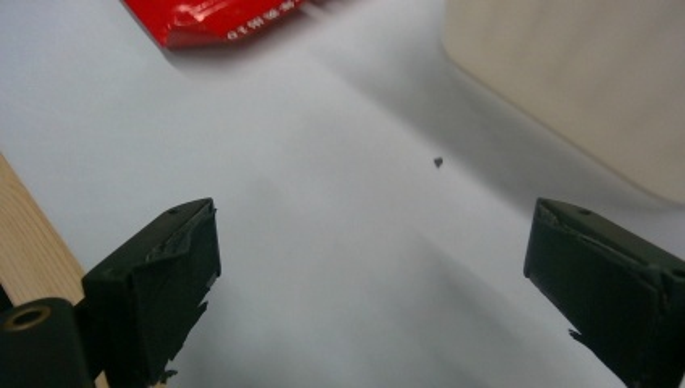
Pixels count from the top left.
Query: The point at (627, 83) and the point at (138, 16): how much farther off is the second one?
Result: ~75 millimetres
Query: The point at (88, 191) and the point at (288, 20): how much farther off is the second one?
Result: ~44 millimetres
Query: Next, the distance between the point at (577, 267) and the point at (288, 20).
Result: ~177 millimetres
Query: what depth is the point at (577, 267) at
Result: ~75 millimetres
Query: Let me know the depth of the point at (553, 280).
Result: ~83 millimetres
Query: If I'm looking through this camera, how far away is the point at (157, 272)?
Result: ~65 millimetres
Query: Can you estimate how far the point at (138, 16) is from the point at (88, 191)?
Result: ~102 millimetres
